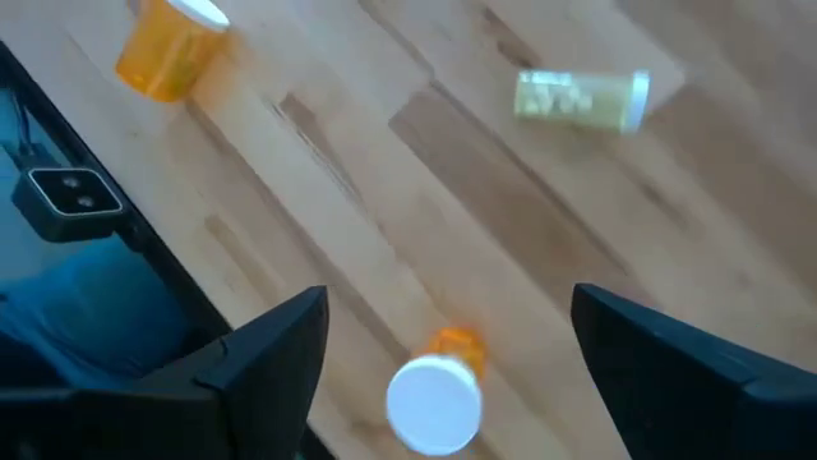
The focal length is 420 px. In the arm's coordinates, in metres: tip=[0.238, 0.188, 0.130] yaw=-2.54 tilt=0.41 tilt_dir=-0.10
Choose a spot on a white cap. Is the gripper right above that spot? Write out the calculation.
White cap: pixel (432, 395)
Where the gripper would land: (511, 240)
Offset right in the image ≈ -0.027 m
Offset up in the image ≈ -0.065 m
Image right, in the arm's axes = (cos(yaw), sin(yaw)) = (cos(-2.54), sin(-2.54)) = (-0.824, -0.566)
Image up, in the arm's axes = (-sin(yaw), cos(yaw)) = (0.566, -0.824)
Move = offset right × image right + offset up × image up = -0.027 × (-0.824, -0.566) + (-0.065) × (0.566, -0.824) = (-0.015, 0.069) m
New position = tip + move = (0.238, 0.188) + (-0.015, 0.069) = (0.223, 0.257) m
Length of the move = √((-0.015)² + 0.069²) = 0.071 m
Lined up (within 0.02 m)? 0.071 ≥ 0.02, so no
